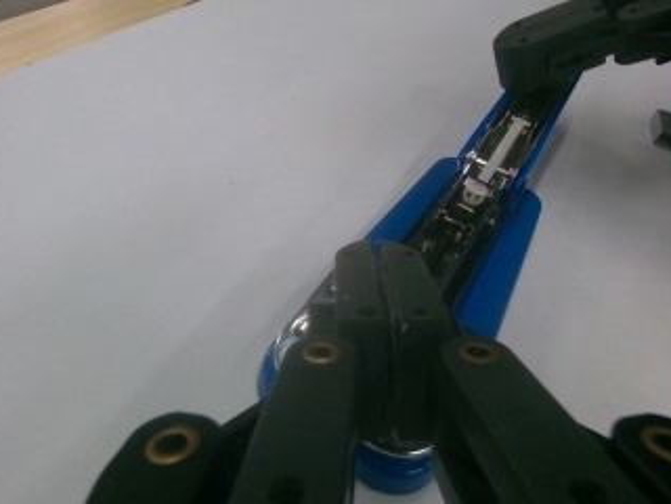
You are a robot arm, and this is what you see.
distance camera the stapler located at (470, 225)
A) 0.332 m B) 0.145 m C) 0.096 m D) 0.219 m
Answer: B
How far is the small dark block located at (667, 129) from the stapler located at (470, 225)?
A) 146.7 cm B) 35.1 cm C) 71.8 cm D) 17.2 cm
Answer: D
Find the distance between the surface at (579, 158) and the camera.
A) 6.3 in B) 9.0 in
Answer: B
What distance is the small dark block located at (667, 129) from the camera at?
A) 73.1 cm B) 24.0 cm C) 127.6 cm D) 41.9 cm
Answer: B
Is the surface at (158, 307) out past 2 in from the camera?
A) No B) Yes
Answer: B
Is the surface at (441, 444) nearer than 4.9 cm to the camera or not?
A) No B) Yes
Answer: A
